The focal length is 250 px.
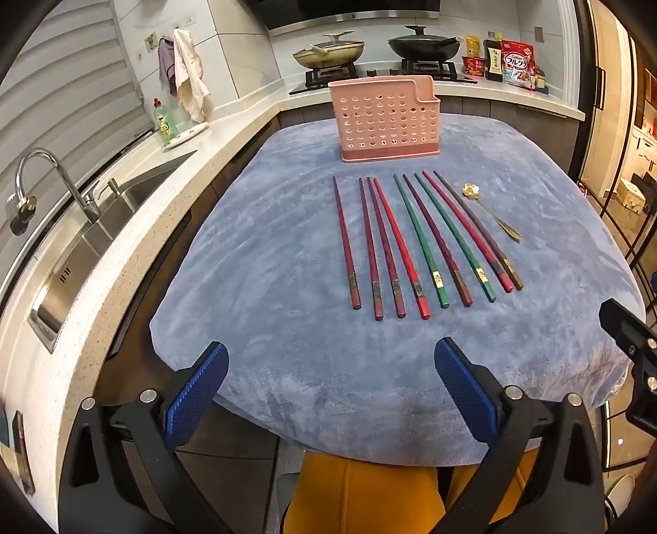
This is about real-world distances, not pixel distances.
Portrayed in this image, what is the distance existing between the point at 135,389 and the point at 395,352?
0.355m

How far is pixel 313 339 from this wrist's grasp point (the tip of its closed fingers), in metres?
0.097

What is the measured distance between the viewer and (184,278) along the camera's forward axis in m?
0.300

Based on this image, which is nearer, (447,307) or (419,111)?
(447,307)

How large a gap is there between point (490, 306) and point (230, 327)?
26.2cm

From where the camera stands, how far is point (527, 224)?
0.849 feet

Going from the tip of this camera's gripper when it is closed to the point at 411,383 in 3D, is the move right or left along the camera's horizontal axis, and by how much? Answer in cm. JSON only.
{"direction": "right", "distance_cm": 6.5}

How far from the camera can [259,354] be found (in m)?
0.219

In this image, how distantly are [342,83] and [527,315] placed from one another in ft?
1.421

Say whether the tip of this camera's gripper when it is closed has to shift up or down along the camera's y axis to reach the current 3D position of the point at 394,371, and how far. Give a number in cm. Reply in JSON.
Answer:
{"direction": "down", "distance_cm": 5.1}

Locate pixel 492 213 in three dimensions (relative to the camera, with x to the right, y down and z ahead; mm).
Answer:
(219, -71, 282)

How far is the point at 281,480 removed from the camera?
324 mm

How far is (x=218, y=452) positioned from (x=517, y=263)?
65.2cm

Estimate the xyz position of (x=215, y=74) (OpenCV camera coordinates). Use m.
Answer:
(-0.428, -0.723, 0.671)

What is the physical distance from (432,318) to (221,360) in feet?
0.586

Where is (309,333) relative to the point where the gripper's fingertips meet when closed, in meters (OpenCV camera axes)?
(-0.018, 0.027, 0.095)

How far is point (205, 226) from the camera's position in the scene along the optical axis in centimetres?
37.8

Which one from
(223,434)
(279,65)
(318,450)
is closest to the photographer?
(318,450)

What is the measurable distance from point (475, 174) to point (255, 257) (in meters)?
0.363

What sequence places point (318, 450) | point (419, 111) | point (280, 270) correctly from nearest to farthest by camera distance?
1. point (318, 450)
2. point (280, 270)
3. point (419, 111)

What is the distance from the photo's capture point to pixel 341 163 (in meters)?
0.428

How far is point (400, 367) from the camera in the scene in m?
0.190

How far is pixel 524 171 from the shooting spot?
0.336m

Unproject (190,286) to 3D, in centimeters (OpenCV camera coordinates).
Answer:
(-17.9, 2.5, 29.0)

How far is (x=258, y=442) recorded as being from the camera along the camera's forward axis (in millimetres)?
577

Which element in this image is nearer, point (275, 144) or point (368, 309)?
point (368, 309)

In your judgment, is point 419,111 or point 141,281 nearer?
point 141,281
